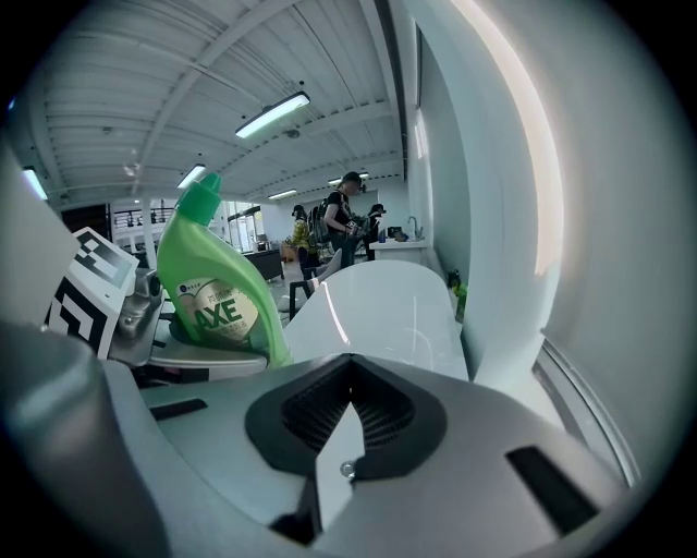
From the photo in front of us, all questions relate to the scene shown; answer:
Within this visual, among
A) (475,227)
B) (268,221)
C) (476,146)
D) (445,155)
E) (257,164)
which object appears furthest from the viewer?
(268,221)

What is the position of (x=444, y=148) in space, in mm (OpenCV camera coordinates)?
(774, -1035, 1030)

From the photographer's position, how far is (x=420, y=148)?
63.86 inches

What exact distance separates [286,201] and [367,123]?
116.18 inches

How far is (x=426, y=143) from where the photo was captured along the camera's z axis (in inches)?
60.11

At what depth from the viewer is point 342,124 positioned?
2040 mm

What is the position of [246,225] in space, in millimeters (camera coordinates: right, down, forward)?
(-2945, -1460, 4162)

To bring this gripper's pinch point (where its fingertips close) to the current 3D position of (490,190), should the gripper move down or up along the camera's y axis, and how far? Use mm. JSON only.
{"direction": "up", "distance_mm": 270}

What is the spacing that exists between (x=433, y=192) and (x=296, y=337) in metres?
1.887

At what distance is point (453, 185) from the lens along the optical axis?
102.4 centimetres

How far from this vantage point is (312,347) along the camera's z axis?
1.848 feet

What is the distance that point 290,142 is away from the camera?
7.751 feet

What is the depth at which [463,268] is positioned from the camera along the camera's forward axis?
99.6 centimetres

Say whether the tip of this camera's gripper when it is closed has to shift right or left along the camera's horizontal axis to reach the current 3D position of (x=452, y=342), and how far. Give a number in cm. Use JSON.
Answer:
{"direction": "right", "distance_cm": 32.6}

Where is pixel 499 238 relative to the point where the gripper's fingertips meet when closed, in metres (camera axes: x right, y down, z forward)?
(0.366, -0.144, 0.203)

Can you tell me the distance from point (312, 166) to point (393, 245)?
3.873m

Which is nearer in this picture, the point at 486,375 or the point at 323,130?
the point at 486,375

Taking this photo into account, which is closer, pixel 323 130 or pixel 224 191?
pixel 323 130

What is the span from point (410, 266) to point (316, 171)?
4308 millimetres

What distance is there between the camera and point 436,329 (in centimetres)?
52.8

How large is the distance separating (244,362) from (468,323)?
623 millimetres

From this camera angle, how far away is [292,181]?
13.672ft

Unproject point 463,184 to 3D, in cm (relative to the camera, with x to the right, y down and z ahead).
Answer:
(73.2, -58.8, 85.6)

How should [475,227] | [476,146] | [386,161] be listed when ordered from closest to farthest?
[476,146] < [475,227] < [386,161]

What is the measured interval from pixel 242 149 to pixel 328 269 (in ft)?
11.206

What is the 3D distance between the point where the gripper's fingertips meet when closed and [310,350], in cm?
51.2
